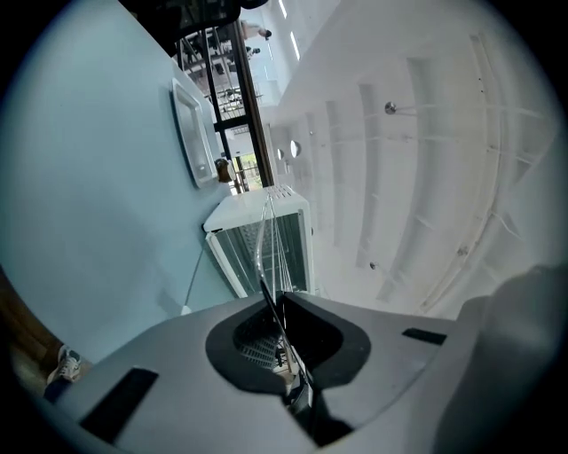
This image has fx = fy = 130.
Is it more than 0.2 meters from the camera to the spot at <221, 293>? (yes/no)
Yes
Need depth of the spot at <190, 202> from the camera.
0.282 meters
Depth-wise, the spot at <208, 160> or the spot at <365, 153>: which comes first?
The spot at <208, 160>
